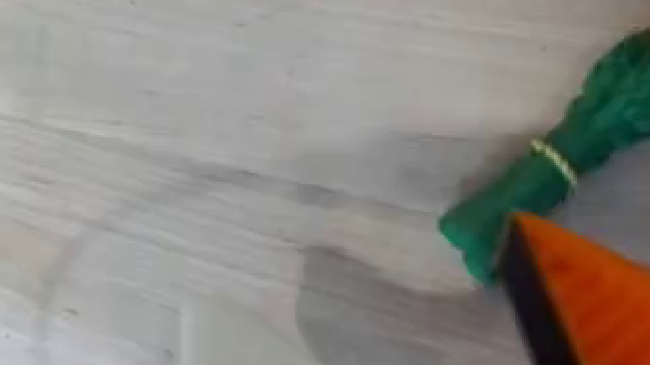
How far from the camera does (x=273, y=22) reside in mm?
292

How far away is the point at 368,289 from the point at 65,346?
134mm

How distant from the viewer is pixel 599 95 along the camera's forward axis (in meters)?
0.25

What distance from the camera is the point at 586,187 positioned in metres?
0.27

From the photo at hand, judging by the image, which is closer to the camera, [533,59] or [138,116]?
[533,59]

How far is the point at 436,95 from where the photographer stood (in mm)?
278

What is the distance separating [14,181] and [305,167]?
0.13 m

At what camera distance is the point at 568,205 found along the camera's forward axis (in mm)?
266

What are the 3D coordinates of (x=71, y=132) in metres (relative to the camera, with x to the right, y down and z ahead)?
(-0.111, -0.022, 0.307)

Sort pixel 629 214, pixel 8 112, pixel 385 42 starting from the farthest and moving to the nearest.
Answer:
1. pixel 8 112
2. pixel 385 42
3. pixel 629 214

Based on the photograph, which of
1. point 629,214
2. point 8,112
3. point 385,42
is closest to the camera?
point 629,214

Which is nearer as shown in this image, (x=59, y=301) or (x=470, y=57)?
(x=470, y=57)

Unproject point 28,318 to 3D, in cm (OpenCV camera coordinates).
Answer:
(-13.1, 6.0, 30.4)

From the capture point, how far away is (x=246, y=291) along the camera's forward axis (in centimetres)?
28.7

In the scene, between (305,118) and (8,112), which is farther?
(8,112)

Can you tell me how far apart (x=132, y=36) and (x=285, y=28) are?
0.07m

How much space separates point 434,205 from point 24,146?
7.14 inches

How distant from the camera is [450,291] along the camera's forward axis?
0.27m

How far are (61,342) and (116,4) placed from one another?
14.9 cm

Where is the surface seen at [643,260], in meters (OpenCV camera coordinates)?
(0.110, 0.027, 0.260)

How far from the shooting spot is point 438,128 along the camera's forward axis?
27.7cm

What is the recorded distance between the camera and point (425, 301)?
0.27 m

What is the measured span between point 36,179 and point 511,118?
0.20m
